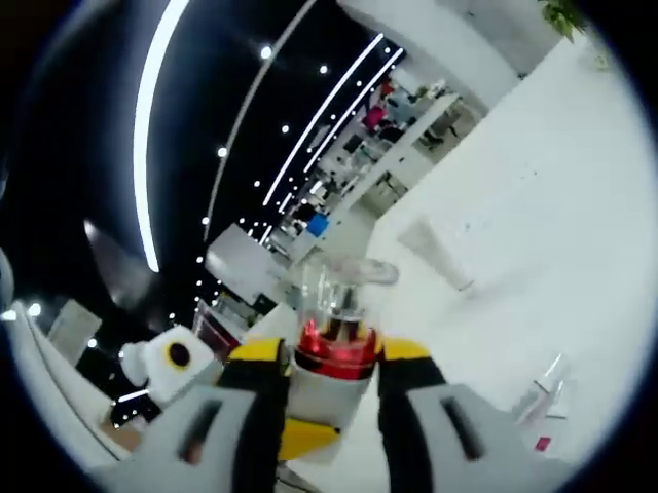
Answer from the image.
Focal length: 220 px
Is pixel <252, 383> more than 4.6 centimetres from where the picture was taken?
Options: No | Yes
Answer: Yes
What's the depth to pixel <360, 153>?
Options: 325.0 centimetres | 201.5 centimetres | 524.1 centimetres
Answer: 524.1 centimetres
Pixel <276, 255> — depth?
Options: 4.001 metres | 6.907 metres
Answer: 4.001 metres
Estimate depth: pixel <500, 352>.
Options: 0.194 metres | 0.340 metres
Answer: 0.194 metres
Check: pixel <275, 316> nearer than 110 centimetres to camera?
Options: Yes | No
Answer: No
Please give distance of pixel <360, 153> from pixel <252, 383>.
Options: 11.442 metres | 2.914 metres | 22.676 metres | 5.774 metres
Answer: 5.774 metres
